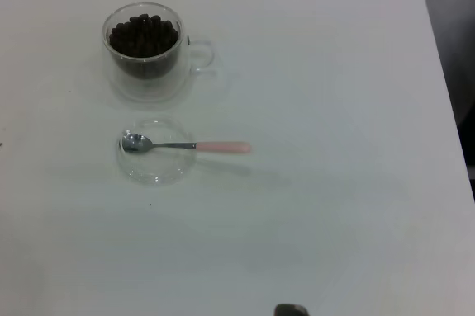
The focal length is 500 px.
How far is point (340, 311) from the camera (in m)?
0.465
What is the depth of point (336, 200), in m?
0.520
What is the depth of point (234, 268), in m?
0.484
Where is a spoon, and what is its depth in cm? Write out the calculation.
Location: (134, 143)
Opposite edges: (120, 141), (245, 153)
Apparent span = √((245 - 120)² + (153 - 141)²) = 126 px
Physical span ≈ 13.7 cm
Distance from the camera = focal length · physical span / apparent span = 500 · 13.7 / 126 = 54.4 cm
